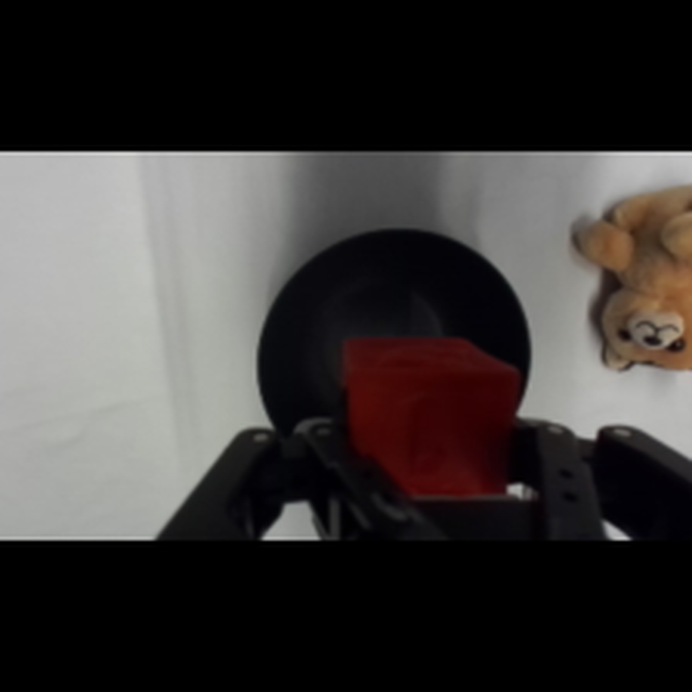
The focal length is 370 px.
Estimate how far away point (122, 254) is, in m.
0.277
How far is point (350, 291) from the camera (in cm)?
28.2
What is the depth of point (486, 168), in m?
0.268
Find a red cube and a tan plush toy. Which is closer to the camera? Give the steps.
Red cube: pixel (427, 415), depth: about 11.8 cm
Tan plush toy: pixel (647, 279), depth: about 24.7 cm
Compare the depths: 11.8 < 24.7
Closer: red cube
